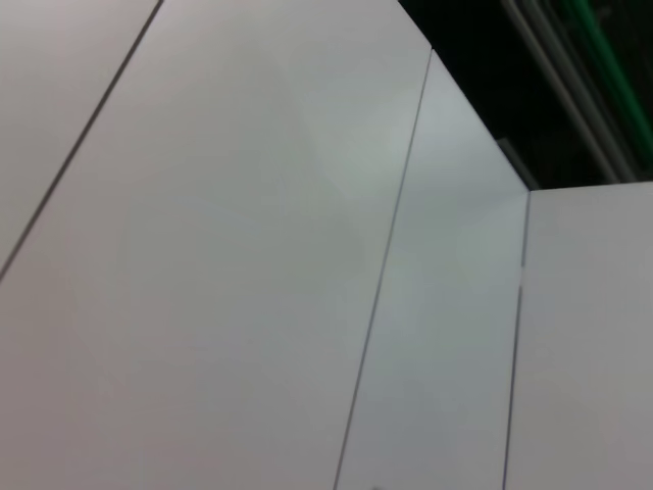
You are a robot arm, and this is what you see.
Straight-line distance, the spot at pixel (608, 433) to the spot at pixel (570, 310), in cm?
That's roughly 20.7 cm.

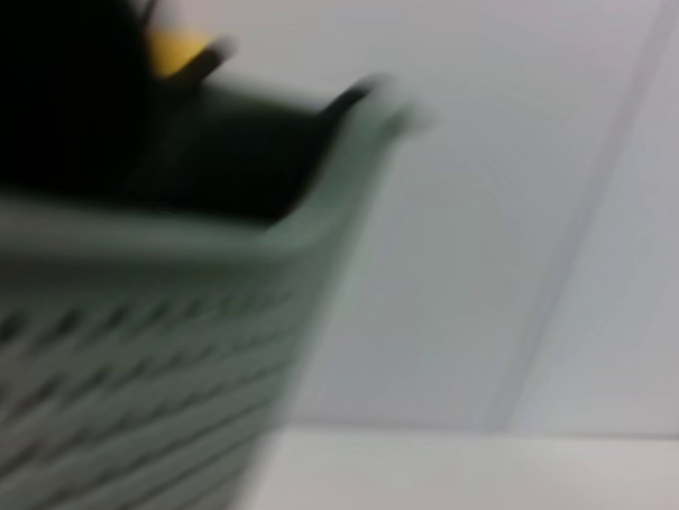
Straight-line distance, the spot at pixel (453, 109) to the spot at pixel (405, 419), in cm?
That's roughly 25.1 cm.

